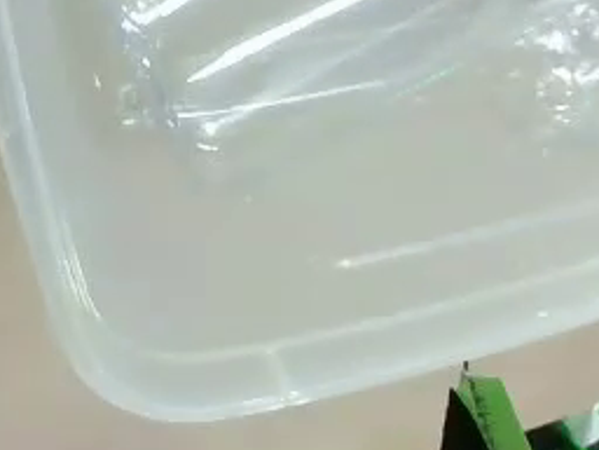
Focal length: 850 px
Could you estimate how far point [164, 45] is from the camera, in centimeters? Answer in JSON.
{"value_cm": 32.2}
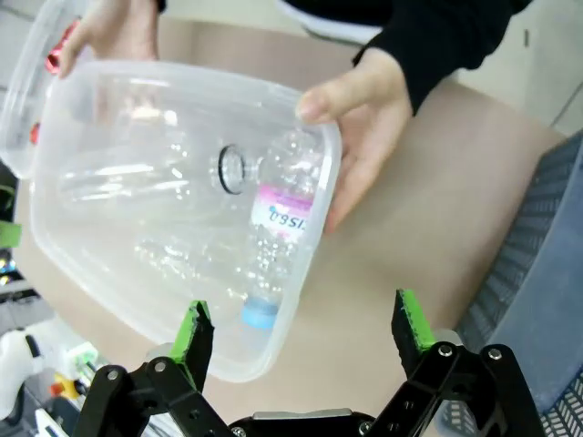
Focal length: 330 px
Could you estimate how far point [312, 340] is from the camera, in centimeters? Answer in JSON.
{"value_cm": 38.3}
